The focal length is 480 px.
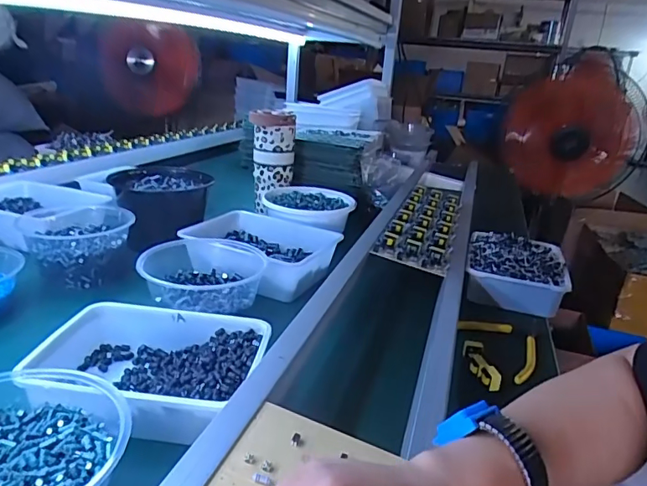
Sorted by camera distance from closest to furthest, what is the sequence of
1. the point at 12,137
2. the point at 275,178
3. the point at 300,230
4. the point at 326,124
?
the point at 300,230 → the point at 275,178 → the point at 326,124 → the point at 12,137

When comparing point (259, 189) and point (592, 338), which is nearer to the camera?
point (259, 189)

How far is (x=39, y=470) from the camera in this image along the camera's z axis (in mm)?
302

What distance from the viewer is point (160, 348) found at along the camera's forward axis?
1.708ft

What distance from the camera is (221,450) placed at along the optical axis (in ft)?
1.012

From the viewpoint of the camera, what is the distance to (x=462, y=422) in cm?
28.4

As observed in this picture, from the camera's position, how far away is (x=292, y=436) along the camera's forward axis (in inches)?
13.01

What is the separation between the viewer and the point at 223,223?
0.778m

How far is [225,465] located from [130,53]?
1.901 m

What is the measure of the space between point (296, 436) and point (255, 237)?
1.581 ft

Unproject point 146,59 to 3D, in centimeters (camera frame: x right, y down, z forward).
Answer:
(-70.6, -73.3, 192.1)

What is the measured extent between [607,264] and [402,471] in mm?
1863

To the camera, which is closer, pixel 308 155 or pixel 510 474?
pixel 510 474

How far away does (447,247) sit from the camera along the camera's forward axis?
2.379 ft

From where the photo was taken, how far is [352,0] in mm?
1062

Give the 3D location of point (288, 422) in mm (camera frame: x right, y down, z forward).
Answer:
(-25, 128, 343)

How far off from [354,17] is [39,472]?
1130 mm

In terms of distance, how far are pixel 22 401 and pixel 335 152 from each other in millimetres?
778

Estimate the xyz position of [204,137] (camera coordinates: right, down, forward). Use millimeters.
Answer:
(-354, -314, 1430)

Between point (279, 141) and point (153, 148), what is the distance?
1.529 feet

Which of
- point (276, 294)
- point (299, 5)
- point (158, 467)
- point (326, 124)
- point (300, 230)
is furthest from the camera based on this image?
point (326, 124)

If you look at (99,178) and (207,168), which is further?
(207,168)

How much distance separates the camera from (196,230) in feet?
2.311
